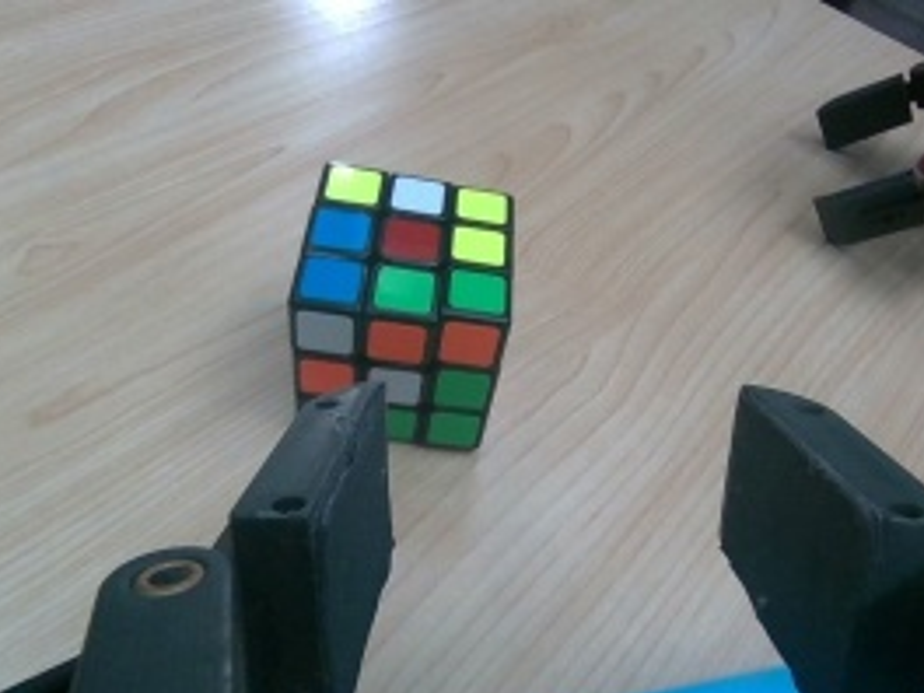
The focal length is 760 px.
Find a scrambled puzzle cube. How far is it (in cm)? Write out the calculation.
Location: (400, 295)
Endpoints: (296, 287), (509, 327)
Size in pixels = √((509 − 296)² + (327 − 287)²) = 217 px
True size ≈ 5.4 cm
Depth = focal length × true size ÷ size in pixels = 760 × 5.4 ÷ 217 = 18.9 cm
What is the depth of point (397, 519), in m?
0.219
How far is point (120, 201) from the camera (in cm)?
27.6
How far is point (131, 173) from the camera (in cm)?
28.5
